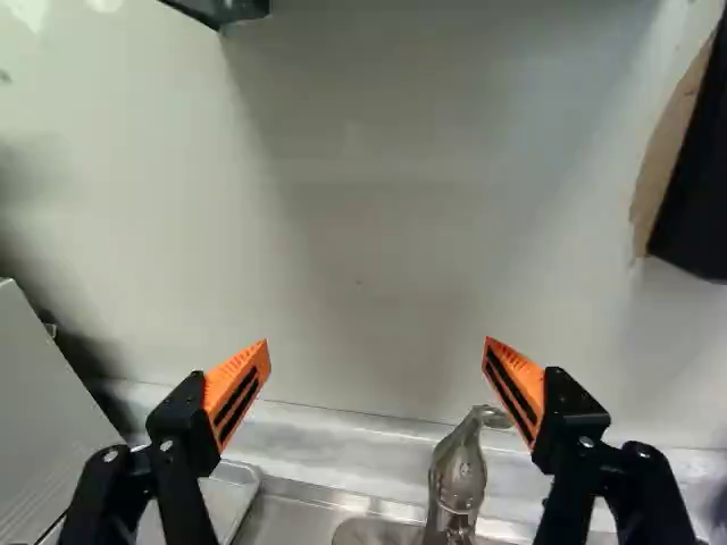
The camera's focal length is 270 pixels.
Between pixel <641, 19> and pixel <610, 478>, the one more in the foreground is pixel <610, 478>.
In camera coordinates, pixel <132, 131> has a depth of 257 mm.
By my estimate, pixel <299, 420> is 377 mm from the camera.
The depth of pixel <466, 212> is 235 mm.
The 3D distance between pixel <132, 131> and pixel <118, 158> comes to 37 mm.
From where the picture was taken, pixel <118, 158> is about 272 mm away.
From where the picture was taken, pixel <359, 248> is about 267 mm away.
From pixel <610, 478> to pixel <641, 19> it is 263 mm.
